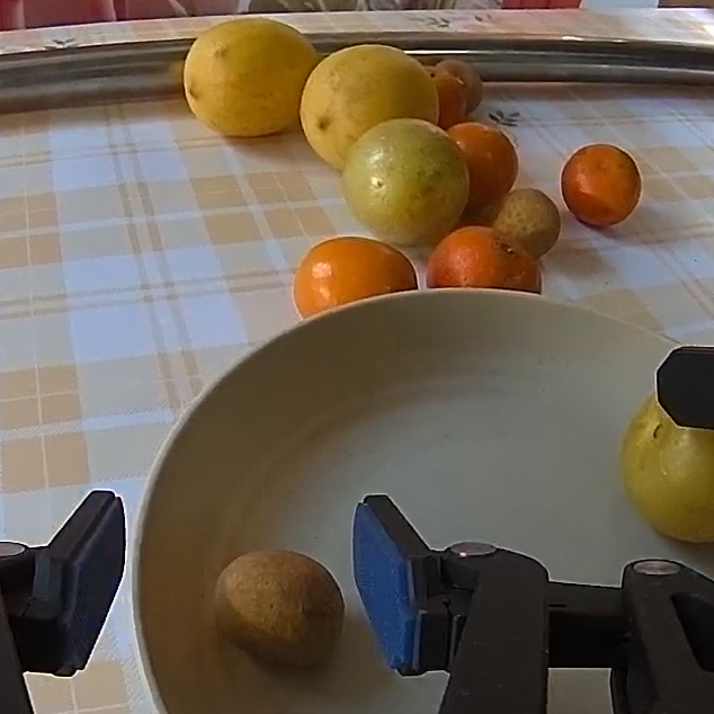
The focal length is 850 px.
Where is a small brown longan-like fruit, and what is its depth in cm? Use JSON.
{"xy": [278, 605], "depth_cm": 17.1}
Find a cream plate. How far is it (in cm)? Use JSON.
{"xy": [484, 412], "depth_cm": 24.4}
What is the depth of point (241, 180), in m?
0.354
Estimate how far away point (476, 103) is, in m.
0.405
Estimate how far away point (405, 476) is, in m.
0.226
